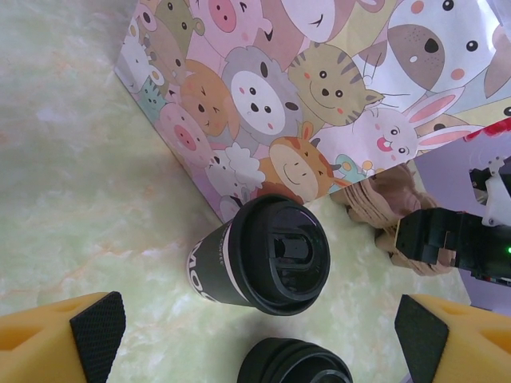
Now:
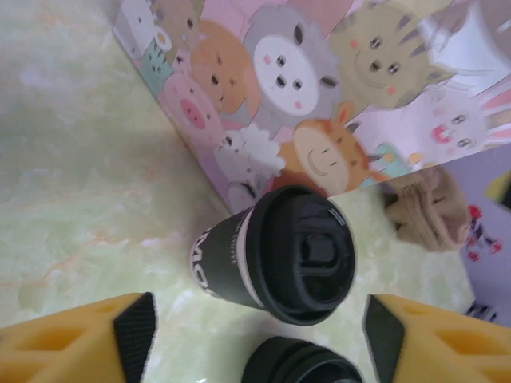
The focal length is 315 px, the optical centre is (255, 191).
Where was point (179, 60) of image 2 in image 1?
[171, 92]
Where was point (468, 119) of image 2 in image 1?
[401, 131]
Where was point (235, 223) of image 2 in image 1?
[222, 230]
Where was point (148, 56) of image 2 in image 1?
[145, 90]
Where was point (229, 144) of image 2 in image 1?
[217, 162]
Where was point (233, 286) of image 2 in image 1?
[222, 285]
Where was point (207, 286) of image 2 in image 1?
[202, 289]
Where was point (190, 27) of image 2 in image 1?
[178, 65]
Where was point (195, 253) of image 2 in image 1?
[191, 260]
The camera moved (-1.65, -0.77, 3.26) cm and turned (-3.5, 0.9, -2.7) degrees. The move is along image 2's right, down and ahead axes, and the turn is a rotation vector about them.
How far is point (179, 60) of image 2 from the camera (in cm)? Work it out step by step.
Same point in image 1: (171, 92)
Lens distortion: small
Without the rotation = (171, 92) rotated by (3.5, -0.9, 2.7) degrees = (169, 66)
Parallax in x = 169 - 179 = -10 px
Pixels from centre = 169 - 255 = -86 px
Depth = (focal length * move right - pixels from centre * move ahead) / parallax = (315 * (-1.65) - (-86) * 3.26) / (-10) = (-519.75 - (-280.36)) / (-10) = -239.39 / (-10) = 23.9 cm
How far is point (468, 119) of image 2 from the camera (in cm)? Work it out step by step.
Same point in image 1: (401, 131)
Lens distortion: small
Without the rotation = (401, 131) rotated by (3.5, -0.9, 2.7) degrees = (400, 118)
Parallax in x = 400 - 468 = -68 px
Pixels from centre = 400 - 255 = 145 px
Depth = (focal length * move right - pixels from centre * move ahead) / parallax = (315 * (-1.65) - 145 * 3.26) / (-68) = (-519.75 - 472.7) / (-68) = -992.45 / (-68) = 14.6 cm
